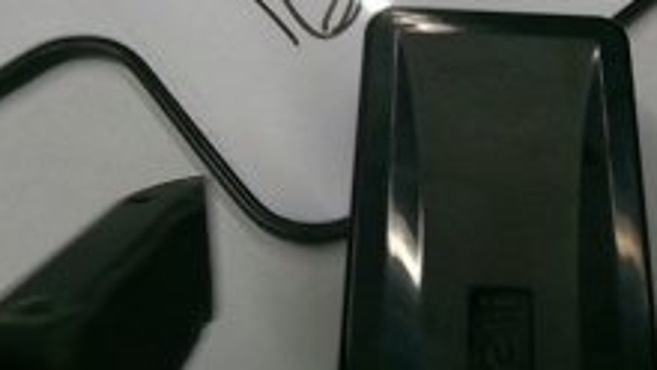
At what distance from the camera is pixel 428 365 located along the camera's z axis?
9.6 cm

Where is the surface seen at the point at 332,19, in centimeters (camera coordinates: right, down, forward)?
(0.2, -4.0, 15.6)

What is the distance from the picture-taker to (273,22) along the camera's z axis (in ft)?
0.517

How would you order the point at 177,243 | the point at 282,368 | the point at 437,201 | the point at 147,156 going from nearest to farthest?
the point at 177,243 < the point at 437,201 < the point at 282,368 < the point at 147,156

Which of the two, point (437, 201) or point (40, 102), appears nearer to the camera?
point (437, 201)

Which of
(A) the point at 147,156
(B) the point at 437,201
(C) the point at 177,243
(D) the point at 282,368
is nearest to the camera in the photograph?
(C) the point at 177,243

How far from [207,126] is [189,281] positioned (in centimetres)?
6.6

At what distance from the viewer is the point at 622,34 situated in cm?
11.1

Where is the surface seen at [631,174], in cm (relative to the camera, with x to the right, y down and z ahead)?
(5.0, -0.2, 10.2)

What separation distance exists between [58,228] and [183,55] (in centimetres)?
4.7

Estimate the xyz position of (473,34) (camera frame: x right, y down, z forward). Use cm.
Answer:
(2.7, -2.7, 11.5)

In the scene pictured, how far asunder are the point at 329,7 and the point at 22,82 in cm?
7.4

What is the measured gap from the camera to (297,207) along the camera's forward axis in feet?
0.454

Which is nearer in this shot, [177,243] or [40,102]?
[177,243]

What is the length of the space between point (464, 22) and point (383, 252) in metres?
0.045

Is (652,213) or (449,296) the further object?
(652,213)

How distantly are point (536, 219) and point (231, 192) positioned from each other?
0.067 meters

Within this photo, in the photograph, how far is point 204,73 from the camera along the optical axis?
15.5 centimetres

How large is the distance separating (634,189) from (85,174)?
0.376ft

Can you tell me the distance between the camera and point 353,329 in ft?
0.326

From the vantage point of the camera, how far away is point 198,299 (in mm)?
92

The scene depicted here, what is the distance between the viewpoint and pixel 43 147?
15.5 cm

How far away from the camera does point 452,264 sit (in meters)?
0.101
